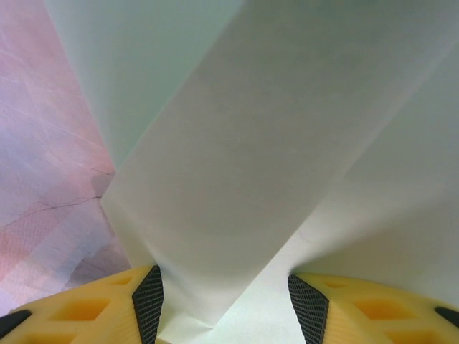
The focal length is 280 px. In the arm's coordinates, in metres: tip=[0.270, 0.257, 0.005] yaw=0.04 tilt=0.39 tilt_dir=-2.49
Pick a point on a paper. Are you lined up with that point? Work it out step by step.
Paper: at (302, 82)
Where the gripper would land: (230, 279)
Gap right in the picture ≈ 0.013 m
Gap up in the picture ≈ 0.068 m
Picture right, in the arm's axes = (cos(yaw), sin(yaw)) = (cos(0.04), sin(0.04)) = (0.999, 0.040)
Picture up, in the arm's axes = (-sin(yaw), cos(yaw)) = (-0.040, 0.999)
Move = gap right × picture right + gap up × picture up = 0.013 × (0.999, 0.040) + 0.068 × (-0.040, 0.999) = (0.010, 0.068) m
Goal = tip + move = (0.270, 0.257) + (0.010, 0.068) = (0.280, 0.325) m
Distance to move = √(0.010² + 0.068²) = 0.069 m
Lined up (within 0.02 m)? 0.069 ≥ 0.02, so no
